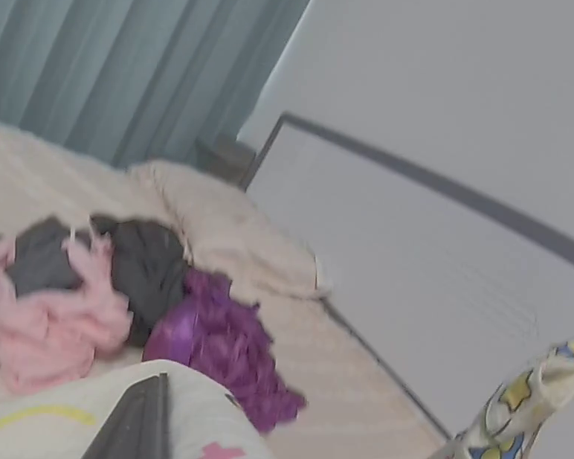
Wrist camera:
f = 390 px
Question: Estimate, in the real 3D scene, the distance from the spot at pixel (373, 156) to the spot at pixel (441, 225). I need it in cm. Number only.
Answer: 30.5

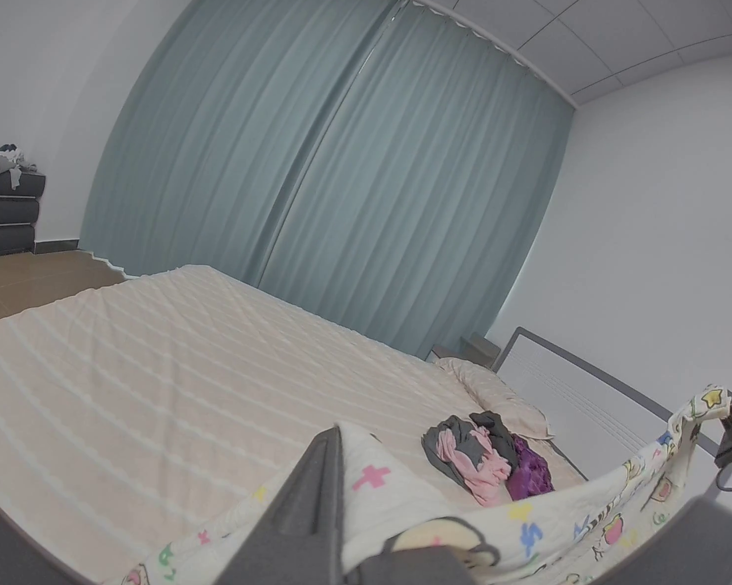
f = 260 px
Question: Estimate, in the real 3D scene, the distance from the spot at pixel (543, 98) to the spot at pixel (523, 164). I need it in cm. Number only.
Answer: 72.0

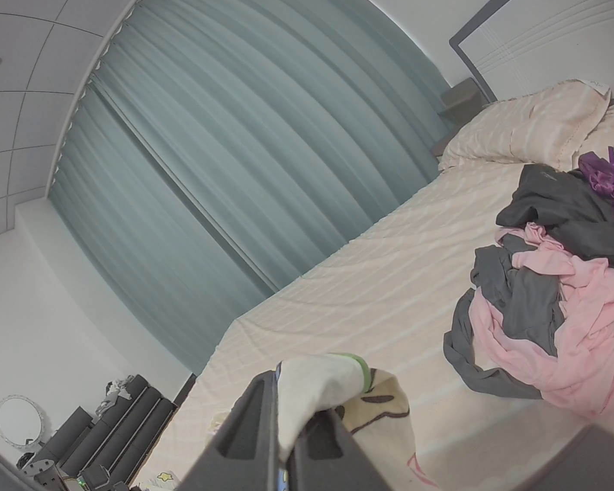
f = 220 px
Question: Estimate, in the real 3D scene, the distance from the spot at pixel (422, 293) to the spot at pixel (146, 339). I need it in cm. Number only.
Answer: 259.7

